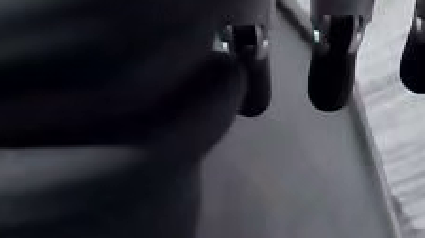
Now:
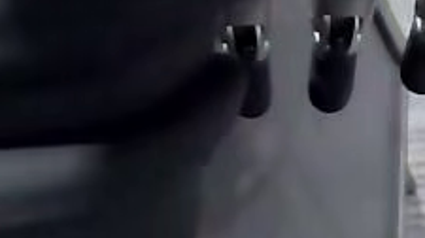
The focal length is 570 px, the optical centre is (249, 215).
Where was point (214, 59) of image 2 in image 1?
on the gripper
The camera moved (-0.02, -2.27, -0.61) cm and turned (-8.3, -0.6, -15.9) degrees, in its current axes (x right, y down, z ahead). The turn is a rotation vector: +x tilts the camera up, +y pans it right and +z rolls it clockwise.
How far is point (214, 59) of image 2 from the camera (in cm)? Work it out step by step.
In image 1: it moves with the camera, so can't triangulate
Depth by eye ≈ 6.3 cm
